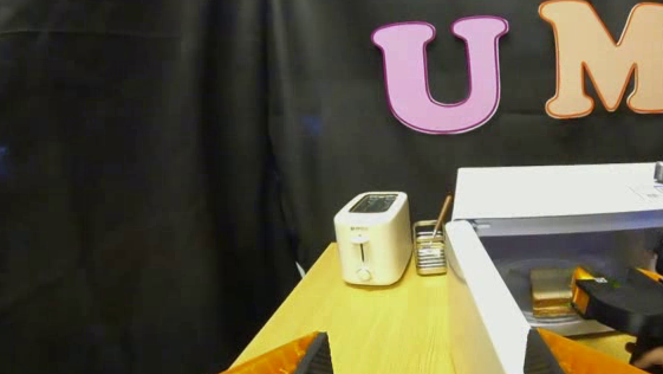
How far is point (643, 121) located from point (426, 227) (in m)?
0.606

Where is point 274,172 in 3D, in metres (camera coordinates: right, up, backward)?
(-0.153, 0.043, -1.005)

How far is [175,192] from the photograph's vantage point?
696mm

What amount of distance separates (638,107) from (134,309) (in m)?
1.163

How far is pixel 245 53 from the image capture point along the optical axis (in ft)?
2.832

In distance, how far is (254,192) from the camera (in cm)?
93.0

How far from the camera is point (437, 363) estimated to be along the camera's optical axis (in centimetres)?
48.5

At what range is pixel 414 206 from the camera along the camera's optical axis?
3.094ft

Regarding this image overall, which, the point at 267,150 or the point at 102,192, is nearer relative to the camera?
the point at 102,192

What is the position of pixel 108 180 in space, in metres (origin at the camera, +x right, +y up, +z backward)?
(-0.390, 0.008, -0.569)

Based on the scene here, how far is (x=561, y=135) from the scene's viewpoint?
2.432 ft

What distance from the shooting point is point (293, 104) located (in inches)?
37.64

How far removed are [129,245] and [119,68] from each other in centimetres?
34.4

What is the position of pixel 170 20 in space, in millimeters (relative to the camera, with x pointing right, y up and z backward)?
(-346, 361, -647)

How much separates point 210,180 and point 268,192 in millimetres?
213

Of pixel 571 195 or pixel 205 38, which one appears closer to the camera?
pixel 571 195

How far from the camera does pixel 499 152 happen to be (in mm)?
815

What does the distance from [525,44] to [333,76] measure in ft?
1.542

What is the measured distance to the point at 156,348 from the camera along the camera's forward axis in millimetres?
613

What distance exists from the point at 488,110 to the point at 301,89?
0.472 m

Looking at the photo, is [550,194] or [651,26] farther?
[651,26]
